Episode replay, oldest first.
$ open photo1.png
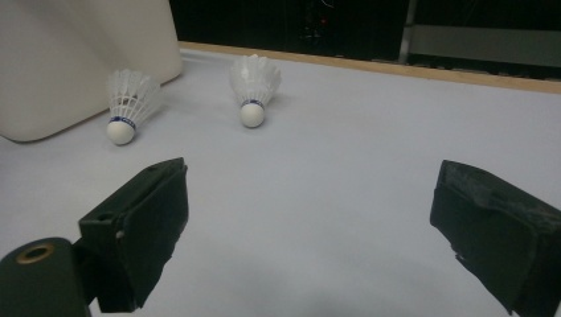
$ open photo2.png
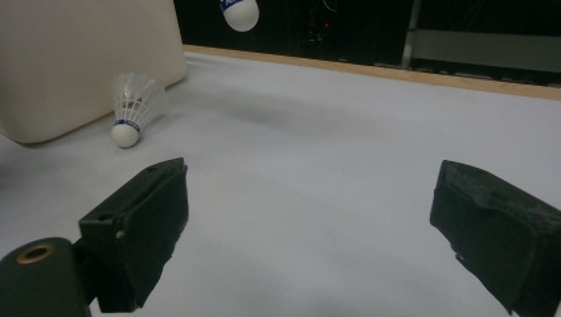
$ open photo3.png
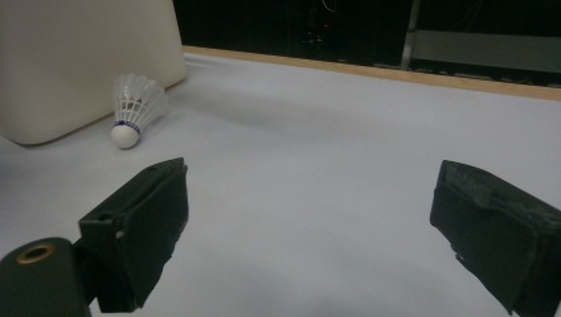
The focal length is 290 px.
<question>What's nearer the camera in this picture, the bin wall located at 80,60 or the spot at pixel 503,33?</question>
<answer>bin wall located at 80,60</answer>
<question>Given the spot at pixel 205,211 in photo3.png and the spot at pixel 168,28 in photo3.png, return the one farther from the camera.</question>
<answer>spot at pixel 168,28 in photo3.png</answer>
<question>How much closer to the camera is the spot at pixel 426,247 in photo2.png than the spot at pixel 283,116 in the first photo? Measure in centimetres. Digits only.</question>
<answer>14.1</answer>
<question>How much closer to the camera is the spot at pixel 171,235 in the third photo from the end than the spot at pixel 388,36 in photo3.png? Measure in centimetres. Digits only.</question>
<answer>160.3</answer>
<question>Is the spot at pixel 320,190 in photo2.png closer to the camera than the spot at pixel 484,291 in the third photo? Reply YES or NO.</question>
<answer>NO.</answer>
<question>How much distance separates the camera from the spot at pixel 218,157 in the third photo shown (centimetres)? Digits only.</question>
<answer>28.2</answer>
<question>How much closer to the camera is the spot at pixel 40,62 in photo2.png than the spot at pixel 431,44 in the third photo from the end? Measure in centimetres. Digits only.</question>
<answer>129.4</answer>
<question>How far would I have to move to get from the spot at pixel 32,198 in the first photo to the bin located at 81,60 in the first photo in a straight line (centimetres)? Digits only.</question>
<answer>16.2</answer>
